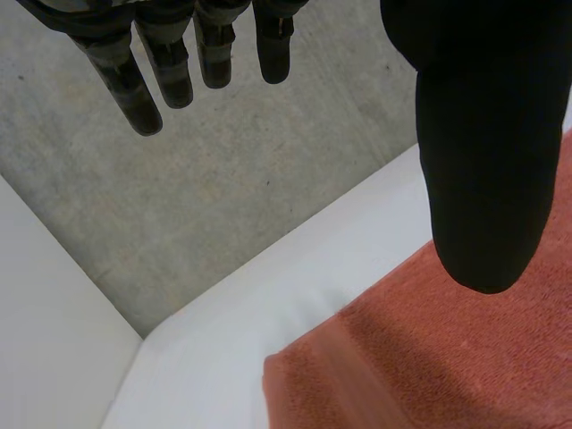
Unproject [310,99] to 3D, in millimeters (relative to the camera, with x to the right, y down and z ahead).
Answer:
(43, -215, 640)

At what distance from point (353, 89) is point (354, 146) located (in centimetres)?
10.3

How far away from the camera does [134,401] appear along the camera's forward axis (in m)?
0.428

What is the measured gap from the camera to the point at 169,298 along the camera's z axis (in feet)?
2.145

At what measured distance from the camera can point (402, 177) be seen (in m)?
0.571

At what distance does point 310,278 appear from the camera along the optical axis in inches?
18.13

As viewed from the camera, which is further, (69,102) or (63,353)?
(69,102)

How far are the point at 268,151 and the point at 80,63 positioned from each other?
34.1 cm

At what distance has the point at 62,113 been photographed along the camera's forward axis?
57.9 centimetres

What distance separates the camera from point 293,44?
2.036 ft

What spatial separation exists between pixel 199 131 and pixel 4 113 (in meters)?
0.310

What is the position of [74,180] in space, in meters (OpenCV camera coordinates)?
(-0.364, -0.064, 0.597)

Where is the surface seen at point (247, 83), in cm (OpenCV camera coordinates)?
(-7.0, -23.7, 61.8)

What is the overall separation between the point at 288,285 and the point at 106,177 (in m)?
0.376

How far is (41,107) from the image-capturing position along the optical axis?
573mm

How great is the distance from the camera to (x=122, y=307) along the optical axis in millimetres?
642

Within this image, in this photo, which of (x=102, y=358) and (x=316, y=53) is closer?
(x=102, y=358)

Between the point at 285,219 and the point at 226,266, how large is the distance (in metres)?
0.142

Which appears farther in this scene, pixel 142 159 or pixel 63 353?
pixel 142 159

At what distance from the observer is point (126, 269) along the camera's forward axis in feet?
2.079

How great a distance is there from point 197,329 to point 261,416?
0.826ft
